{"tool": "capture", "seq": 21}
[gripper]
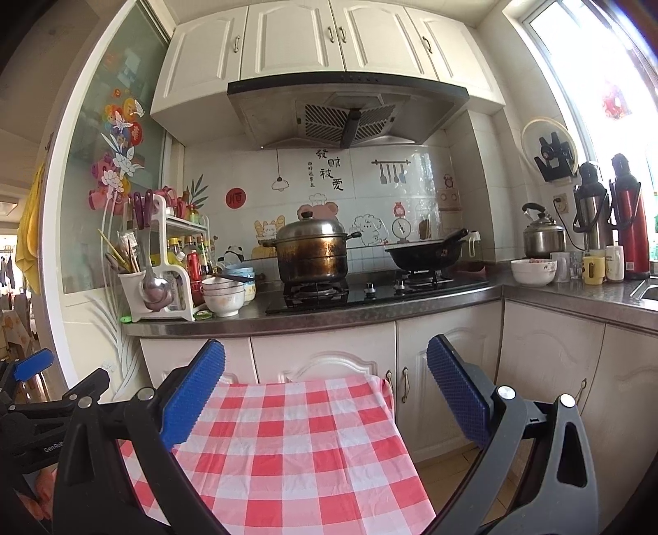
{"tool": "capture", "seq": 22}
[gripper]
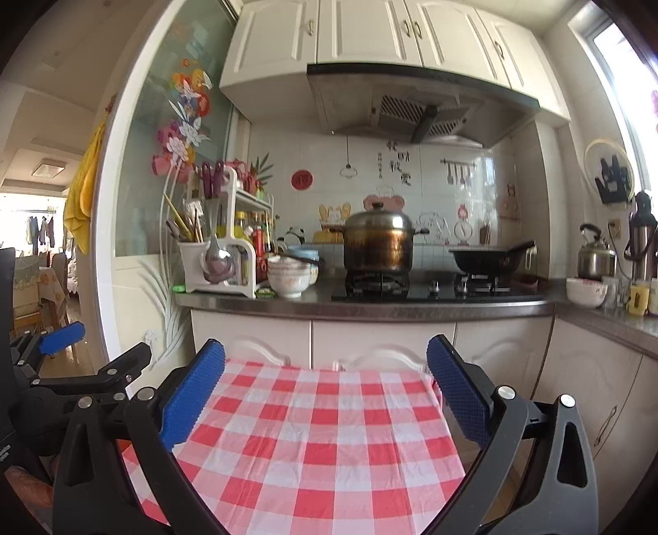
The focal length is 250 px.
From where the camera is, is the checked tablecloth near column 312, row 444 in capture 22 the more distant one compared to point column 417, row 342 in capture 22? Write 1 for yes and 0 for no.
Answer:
0
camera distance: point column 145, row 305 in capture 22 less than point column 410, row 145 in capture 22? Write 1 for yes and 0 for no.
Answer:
1
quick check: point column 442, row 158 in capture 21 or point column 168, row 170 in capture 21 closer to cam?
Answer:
Point column 168, row 170 in capture 21
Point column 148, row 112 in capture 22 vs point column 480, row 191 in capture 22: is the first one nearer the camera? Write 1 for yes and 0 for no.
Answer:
1
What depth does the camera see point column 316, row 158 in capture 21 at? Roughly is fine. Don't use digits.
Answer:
One hundred fifteen centimetres
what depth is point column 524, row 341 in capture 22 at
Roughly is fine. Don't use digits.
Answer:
Sixty centimetres
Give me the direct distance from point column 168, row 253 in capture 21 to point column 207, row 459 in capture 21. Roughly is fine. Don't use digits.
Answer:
Fifty-five centimetres
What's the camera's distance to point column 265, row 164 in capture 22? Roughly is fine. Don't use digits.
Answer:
One hundred seventeen centimetres
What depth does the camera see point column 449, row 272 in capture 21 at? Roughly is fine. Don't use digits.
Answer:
One hundred four centimetres
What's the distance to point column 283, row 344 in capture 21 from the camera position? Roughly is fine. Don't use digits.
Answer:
Sixty-six centimetres
